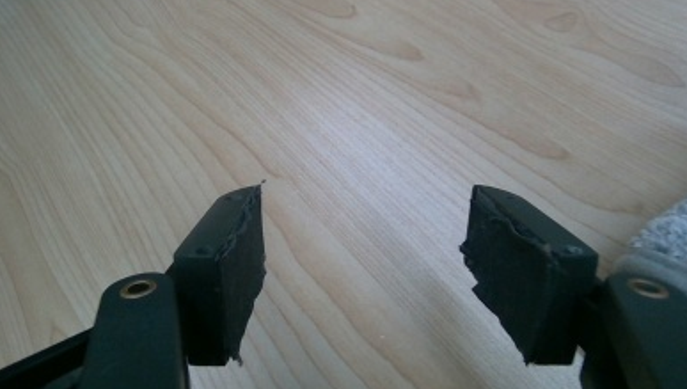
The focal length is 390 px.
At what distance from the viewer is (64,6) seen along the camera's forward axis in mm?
277

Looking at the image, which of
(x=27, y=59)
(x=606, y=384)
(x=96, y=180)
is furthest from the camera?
(x=27, y=59)

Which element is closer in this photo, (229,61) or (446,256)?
(446,256)

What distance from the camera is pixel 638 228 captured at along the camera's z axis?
147mm

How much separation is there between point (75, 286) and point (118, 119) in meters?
0.097

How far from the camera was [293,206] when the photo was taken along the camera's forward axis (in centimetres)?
17.9

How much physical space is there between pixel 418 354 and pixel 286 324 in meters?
0.054

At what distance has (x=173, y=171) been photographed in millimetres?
200

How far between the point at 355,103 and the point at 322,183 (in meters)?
0.046

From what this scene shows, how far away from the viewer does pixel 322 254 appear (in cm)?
16.7

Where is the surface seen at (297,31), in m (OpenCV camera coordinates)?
(-0.027, -0.094, 0.221)

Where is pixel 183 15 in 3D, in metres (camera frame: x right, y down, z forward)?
(-0.104, -0.116, 0.246)

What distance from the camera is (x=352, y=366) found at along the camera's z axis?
0.485 ft

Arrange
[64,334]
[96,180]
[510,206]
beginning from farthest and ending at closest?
[96,180], [64,334], [510,206]

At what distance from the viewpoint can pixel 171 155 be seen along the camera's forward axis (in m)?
0.205

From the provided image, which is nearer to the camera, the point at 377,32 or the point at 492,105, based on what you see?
the point at 492,105

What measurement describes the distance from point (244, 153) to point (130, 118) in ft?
0.268

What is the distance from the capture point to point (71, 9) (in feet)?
0.899

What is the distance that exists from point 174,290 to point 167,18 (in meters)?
0.244

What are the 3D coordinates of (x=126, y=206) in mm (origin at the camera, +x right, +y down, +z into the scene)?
(-113, 6, 198)

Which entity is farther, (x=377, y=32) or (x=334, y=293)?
(x=377, y=32)

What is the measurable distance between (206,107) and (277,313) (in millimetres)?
121

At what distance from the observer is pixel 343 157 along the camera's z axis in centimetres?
18.3
